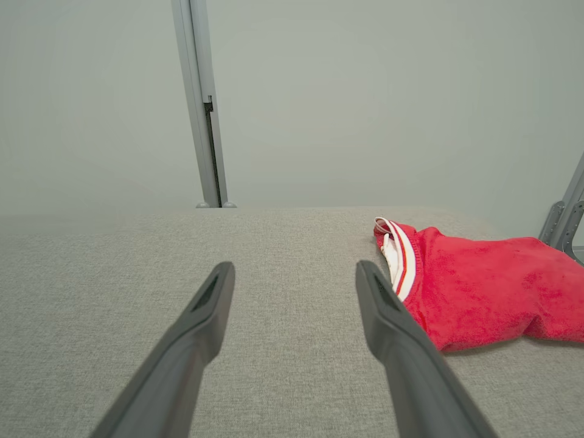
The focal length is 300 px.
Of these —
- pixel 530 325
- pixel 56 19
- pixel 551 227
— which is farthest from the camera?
pixel 551 227

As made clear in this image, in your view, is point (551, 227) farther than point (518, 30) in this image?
Yes

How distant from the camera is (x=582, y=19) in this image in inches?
27.04

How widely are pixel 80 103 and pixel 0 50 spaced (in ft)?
0.615

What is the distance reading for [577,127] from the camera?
2.587 ft

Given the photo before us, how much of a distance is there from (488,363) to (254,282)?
202mm

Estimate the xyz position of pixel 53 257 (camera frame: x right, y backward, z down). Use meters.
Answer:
(-0.284, -0.348, 0.046)

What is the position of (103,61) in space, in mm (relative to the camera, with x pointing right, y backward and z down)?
(-417, -679, -348)

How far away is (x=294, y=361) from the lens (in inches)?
8.16

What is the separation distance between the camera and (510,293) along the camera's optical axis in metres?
0.259

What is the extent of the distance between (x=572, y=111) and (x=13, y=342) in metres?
1.149

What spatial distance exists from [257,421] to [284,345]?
2.29 inches

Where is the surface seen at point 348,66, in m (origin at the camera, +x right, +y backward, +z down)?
(0.128, -0.709, -0.346)

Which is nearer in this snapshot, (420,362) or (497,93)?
(420,362)

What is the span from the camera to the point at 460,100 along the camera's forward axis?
750mm

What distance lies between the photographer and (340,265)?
1.051 feet

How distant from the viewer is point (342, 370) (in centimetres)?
20.3

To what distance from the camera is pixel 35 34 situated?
25.49 inches

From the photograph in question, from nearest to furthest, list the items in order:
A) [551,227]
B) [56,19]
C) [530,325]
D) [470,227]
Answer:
[530,325] < [470,227] < [56,19] < [551,227]

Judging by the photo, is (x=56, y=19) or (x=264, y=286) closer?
(x=264, y=286)

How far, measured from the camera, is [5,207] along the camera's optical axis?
799mm

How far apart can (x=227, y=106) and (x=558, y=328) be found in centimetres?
71.5

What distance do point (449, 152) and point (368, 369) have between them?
748mm
